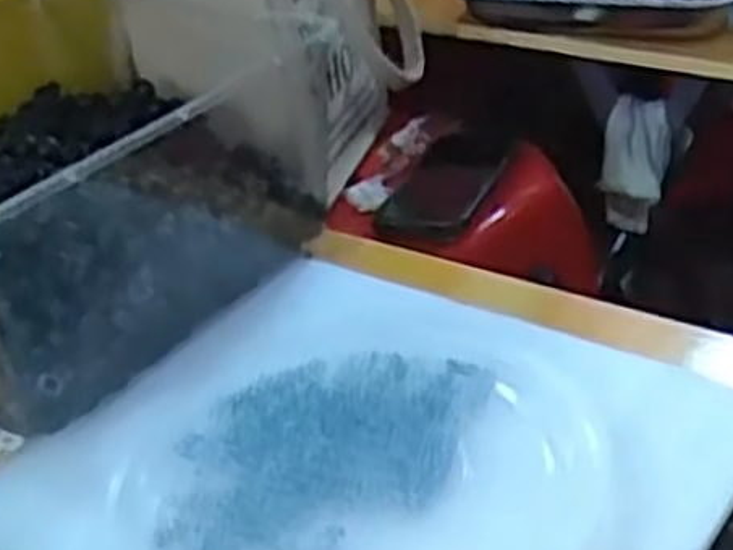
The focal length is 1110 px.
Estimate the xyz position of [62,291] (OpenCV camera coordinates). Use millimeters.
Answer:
(-172, 10, 645)

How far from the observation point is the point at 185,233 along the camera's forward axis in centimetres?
69.6

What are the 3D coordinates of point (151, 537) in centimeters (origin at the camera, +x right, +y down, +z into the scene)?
(-10.7, 13.1, 55.7)

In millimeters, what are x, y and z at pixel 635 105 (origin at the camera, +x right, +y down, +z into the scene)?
(272, -172, 1116)

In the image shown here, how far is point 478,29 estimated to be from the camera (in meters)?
0.994

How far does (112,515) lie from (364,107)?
504 mm

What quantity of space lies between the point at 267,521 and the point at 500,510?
0.382ft

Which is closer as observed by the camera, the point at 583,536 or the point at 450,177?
the point at 583,536

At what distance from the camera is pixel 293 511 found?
559 mm

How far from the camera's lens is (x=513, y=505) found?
0.551m

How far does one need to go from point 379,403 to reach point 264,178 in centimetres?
22.9

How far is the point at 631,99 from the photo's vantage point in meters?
1.122

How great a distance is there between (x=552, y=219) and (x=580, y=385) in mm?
355

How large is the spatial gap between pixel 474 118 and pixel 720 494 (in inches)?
24.02

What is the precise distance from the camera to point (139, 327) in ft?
2.177

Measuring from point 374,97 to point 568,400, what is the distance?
451 mm

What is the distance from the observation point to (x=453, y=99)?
1072 millimetres

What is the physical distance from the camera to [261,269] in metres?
0.734

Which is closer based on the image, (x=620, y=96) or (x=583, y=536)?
(x=583, y=536)

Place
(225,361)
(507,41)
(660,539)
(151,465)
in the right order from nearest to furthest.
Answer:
(660,539), (151,465), (225,361), (507,41)

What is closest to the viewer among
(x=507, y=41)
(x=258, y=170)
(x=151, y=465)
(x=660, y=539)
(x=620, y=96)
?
(x=660, y=539)

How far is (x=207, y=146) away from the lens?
2.745ft
